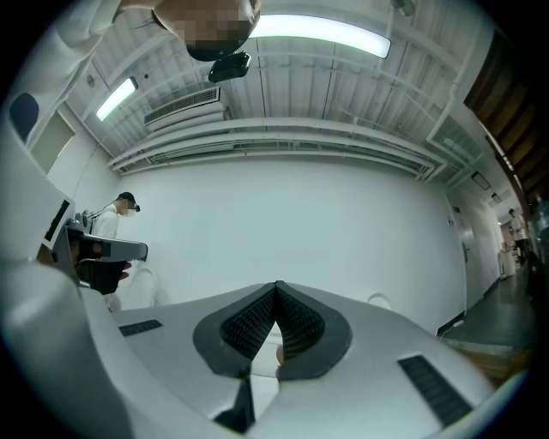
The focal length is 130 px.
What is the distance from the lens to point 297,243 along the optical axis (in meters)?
1.12

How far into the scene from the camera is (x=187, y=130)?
3.909 feet

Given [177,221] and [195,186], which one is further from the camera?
[195,186]

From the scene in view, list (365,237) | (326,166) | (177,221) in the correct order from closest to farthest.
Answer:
(365,237), (177,221), (326,166)

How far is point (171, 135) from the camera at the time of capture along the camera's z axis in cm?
121.8

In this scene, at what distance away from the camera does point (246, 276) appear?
103.0cm

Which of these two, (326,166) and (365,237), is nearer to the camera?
(365,237)

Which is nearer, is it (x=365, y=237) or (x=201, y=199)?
(x=365, y=237)

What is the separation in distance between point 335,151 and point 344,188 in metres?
0.48

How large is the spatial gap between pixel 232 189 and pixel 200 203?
406 mm

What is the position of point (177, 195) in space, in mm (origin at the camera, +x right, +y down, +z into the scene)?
(-1285, -312, 1451)

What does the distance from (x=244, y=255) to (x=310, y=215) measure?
28.22 inches

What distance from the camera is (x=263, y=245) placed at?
1.13 m

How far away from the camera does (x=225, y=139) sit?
1321 millimetres

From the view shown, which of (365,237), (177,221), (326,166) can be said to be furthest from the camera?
(326,166)

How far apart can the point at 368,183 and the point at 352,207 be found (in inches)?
18.24

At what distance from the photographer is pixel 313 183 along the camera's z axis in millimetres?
1375

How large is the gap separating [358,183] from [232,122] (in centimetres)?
157.7

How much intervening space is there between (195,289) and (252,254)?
634 millimetres

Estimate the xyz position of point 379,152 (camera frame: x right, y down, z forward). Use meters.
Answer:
(1.363, -0.873, 1.316)

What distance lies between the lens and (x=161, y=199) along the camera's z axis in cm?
144.9

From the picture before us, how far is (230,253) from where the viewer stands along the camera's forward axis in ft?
3.67

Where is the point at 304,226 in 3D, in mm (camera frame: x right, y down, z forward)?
(266, 73, 1179)
